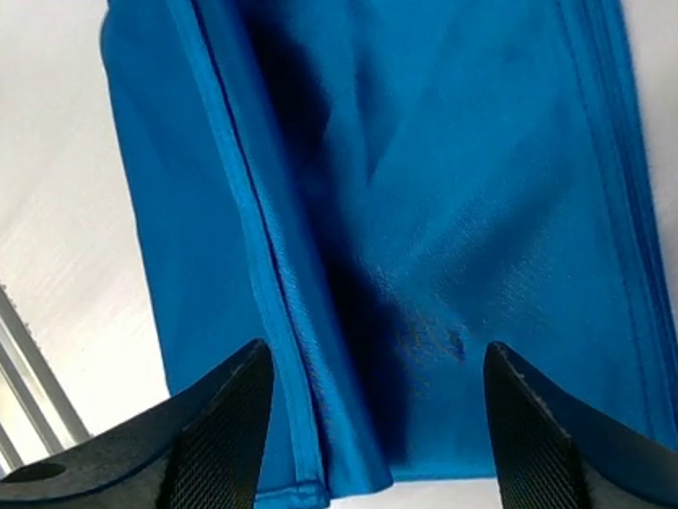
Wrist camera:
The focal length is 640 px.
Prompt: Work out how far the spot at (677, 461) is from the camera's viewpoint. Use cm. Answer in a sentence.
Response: The distance from the camera to the spot at (677, 461) is 7.8 cm.

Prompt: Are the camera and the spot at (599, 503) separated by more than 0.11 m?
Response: No

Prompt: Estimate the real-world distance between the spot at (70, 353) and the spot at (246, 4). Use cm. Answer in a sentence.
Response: distance from the spot at (70, 353) to the spot at (246, 4) is roughly 17.0 cm

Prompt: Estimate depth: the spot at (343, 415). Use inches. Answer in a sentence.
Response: From where the picture was taken, the spot at (343, 415) is about 7.4 in away.

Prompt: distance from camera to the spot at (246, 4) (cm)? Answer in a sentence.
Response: The depth of the spot at (246, 4) is 22.3 cm.

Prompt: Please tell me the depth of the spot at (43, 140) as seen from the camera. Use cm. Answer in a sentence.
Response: The z-distance from the camera to the spot at (43, 140) is 28.4 cm.

